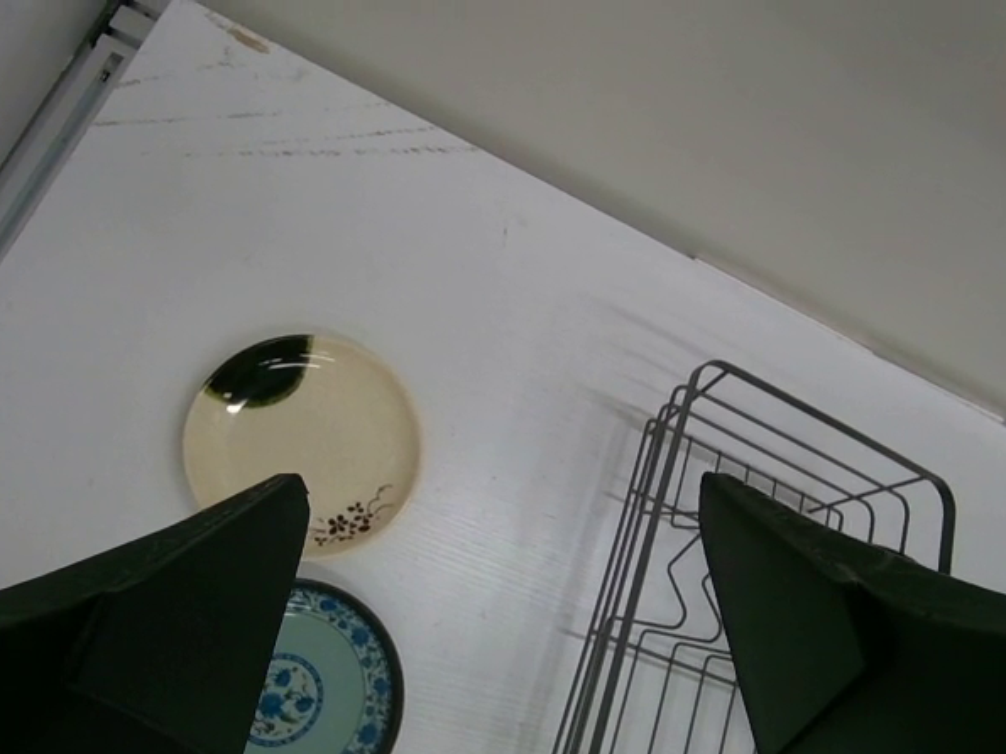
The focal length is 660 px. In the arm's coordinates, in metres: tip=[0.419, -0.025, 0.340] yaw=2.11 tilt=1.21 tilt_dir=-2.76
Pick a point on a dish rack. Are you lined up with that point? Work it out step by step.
Dish rack: at (651, 736)
Going straight down, the gripper lands at: (334, 569)
Offset right in the picture ≈ 0.239 m
Offset up in the picture ≈ -0.119 m
Picture right, in the arm's axes = (cos(yaw), sin(yaw)) = (cos(2.11), sin(2.11)) = (-0.513, 0.858)
Picture up, in the arm's axes = (-sin(yaw), cos(yaw)) = (-0.858, -0.513)
Move = offset right × picture right + offset up × picture up = 0.239 × (-0.513, 0.858) + (-0.119) × (-0.858, -0.513) = (-0.021, 0.266) m
Goal = tip + move = (0.419, -0.025) + (-0.021, 0.266) = (0.398, 0.241) m
Length of the move = √((-0.021)² + 0.266²) = 0.267 m
Lined up (within 0.02 m)? 0.267 ≥ 0.02, so no
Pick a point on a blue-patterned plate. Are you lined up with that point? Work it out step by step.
Blue-patterned plate: at (328, 710)
Going straight down, the gripper lands at: (334, 569)
Offset right in the picture ≈ 0.002 m
Offset up in the picture ≈ -0.088 m
Picture right, in the arm's axes = (cos(yaw), sin(yaw)) = (cos(2.11), sin(2.11)) = (-0.513, 0.858)
Picture up, in the arm's axes = (-sin(yaw), cos(yaw)) = (-0.858, -0.513)
Move = offset right × picture right + offset up × picture up = 0.002 × (-0.513, 0.858) + (-0.088) × (-0.858, -0.513) = (0.074, 0.047) m
Goal = tip + move = (0.419, -0.025) + (0.074, 0.047) = (0.493, 0.022) m
Length of the move = √(0.074² + 0.047²) = 0.088 m
Lined up (within 0.02 m)? 0.088 ≥ 0.02, so no
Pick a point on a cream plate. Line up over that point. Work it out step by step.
Cream plate: at (310, 406)
Going straight down, the gripper lands at: (334, 569)
Offset right in the picture ≈ -0.025 m
Offset up in the picture ≈ 0.107 m
Picture right, in the arm's axes = (cos(yaw), sin(yaw)) = (cos(2.11), sin(2.11)) = (-0.513, 0.858)
Picture up, in the arm's axes = (-sin(yaw), cos(yaw)) = (-0.858, -0.513)
Move = offset right × picture right + offset up × picture up = -0.025 × (-0.513, 0.858) + 0.107 × (-0.858, -0.513) = (-0.079, -0.076) m
Goal = tip + move = (0.419, -0.025) + (-0.079, -0.076) = (0.340, -0.101) m
Length of the move = √((-0.079)² + (-0.076)²) = 0.110 m
Lined up before the move (within 0.02 m)? 0.110 ≥ 0.02, so no
